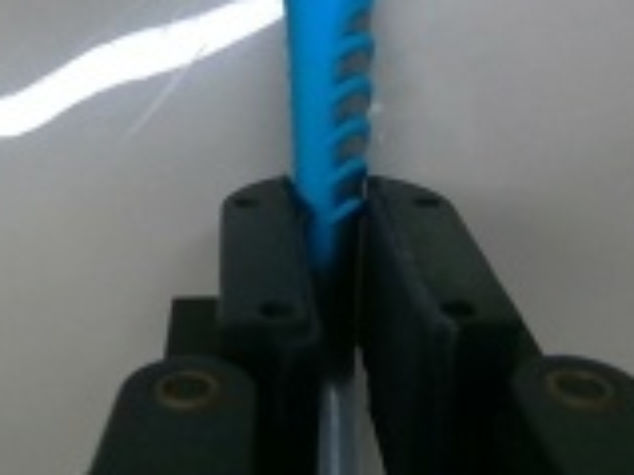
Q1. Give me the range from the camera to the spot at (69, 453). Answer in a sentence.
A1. It's 4.7 in away.

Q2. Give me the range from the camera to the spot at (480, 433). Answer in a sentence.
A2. It's 2.9 in away.

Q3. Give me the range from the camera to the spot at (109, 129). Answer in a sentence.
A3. It's 4.5 in away.

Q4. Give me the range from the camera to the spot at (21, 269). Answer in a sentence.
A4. It's 4.6 in away.

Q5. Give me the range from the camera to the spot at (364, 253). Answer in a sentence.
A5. It's 3.8 in away.

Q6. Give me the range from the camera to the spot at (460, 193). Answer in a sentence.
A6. It's 4.5 in away.

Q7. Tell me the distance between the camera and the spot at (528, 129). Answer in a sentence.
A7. It's about 4.5 in away.

